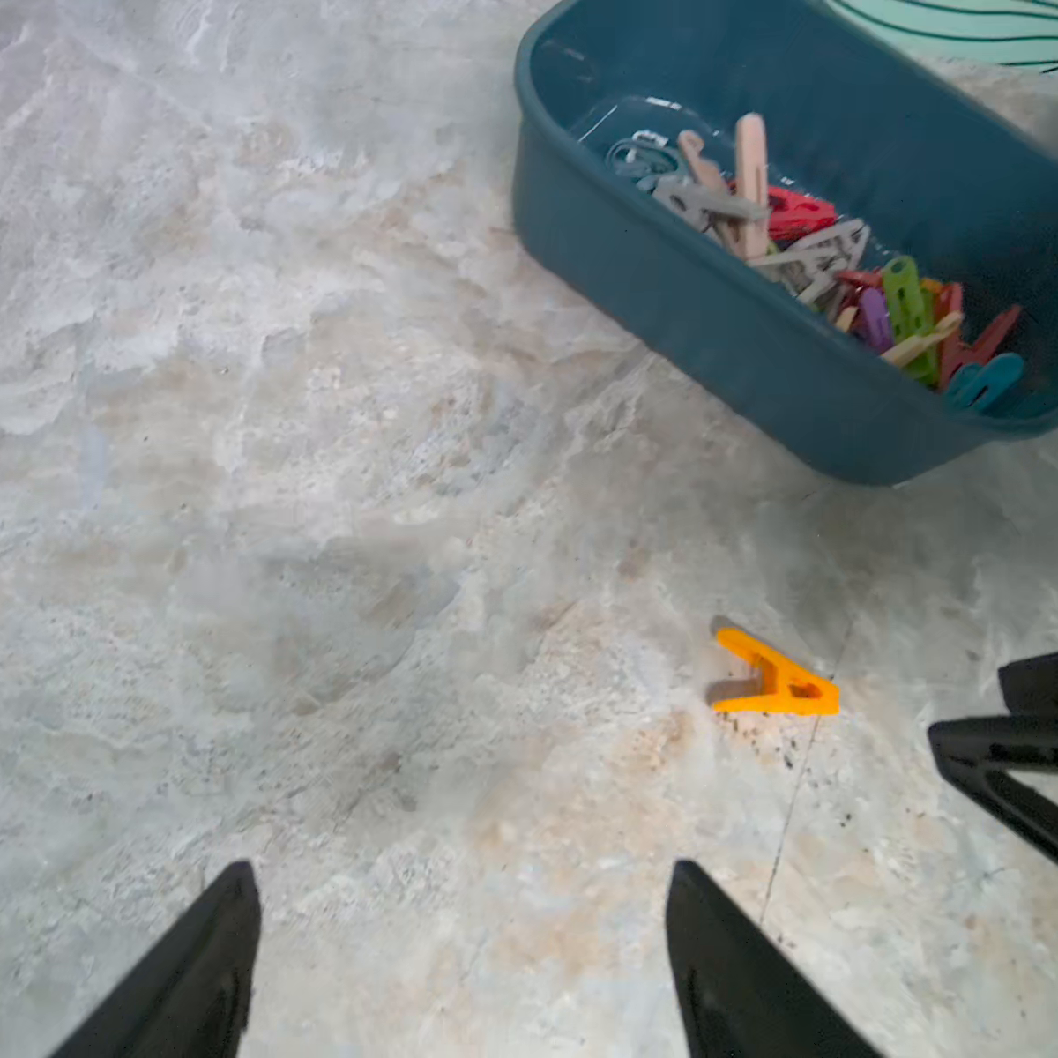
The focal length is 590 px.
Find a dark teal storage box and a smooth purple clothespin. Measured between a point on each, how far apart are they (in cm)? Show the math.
Dark teal storage box: pixel (882, 141), depth ≈ 28.6 cm
Smooth purple clothespin: pixel (876, 324), depth ≈ 26.2 cm
Difference across the image ≈ 9.3 cm
Depth difference = 28.6 − 26.2 = 2.4 cm
Straight-line distance = √(difference across the image² + depth difference²) = √(9.3² + 2.4²) = 9.6 cm
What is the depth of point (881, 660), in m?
0.233
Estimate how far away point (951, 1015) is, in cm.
19.3
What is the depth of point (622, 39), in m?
0.286
